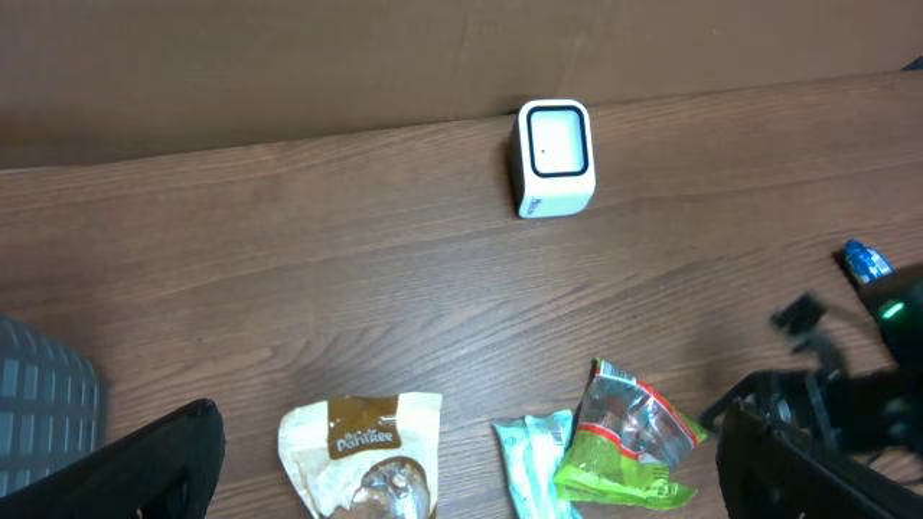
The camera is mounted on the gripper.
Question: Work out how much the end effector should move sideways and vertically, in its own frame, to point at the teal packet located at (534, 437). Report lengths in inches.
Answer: 3in right, 12in down

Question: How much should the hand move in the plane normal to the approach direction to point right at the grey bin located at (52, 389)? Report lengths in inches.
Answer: 13in left, 7in down

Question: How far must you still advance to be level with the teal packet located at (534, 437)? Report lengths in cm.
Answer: 29cm

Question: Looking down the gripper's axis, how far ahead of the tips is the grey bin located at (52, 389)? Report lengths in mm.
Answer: 206mm

